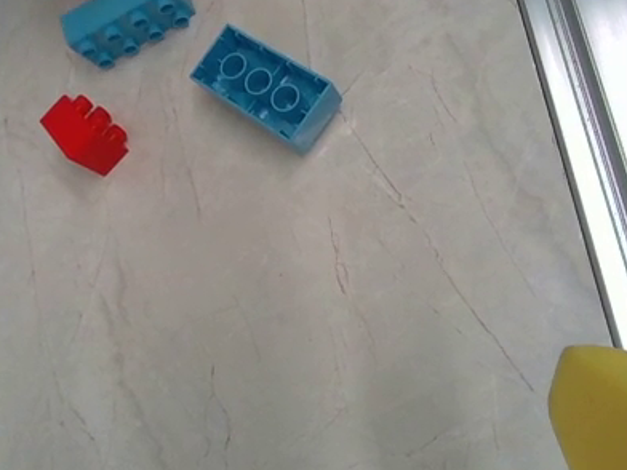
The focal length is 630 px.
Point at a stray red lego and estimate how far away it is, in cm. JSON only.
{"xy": [83, 130], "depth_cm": 30.4}
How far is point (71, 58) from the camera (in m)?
0.363
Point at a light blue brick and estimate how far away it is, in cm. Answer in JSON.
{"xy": [133, 13], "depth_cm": 31.9}
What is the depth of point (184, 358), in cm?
27.8
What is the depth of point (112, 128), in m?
0.320
